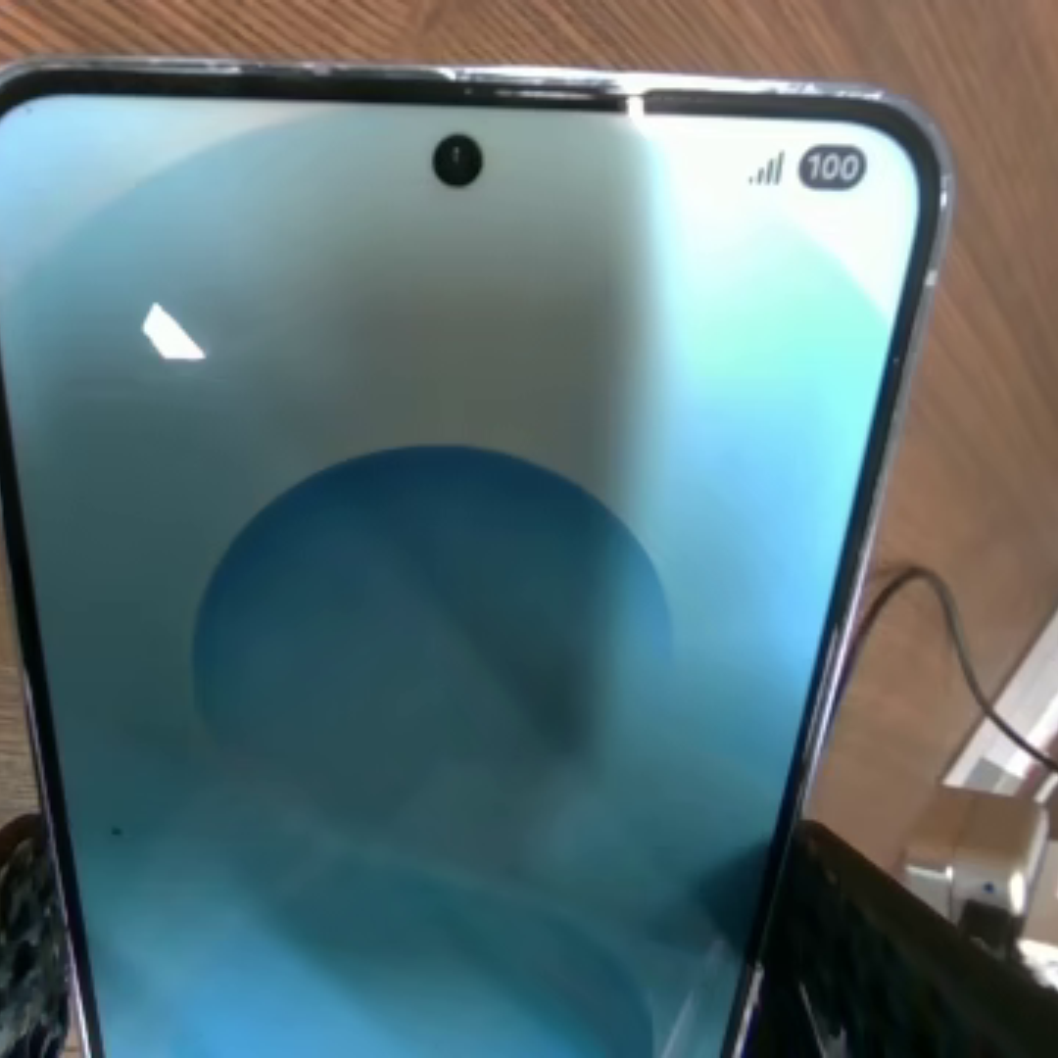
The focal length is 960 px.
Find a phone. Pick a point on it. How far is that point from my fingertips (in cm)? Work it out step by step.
Where the fingertips would meet: at (409, 868), depth ≈ 9.5 cm
Phone: at (439, 336), depth ≈ 6.5 cm
Ahead = object depth - fingertip depth = 6.5 - 9.5 = -3.0 cm
Right of the fingertips ≈ 0.2 cm
Down from the fingertips ≈ -4.7 cm
Distance = √(ahead² + right² + down²) = √((-3.0)² + 0.2² + (-4.7)²) = 5.6 cm
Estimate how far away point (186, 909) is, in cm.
8.2
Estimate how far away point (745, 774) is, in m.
0.08
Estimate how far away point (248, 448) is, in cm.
6.8
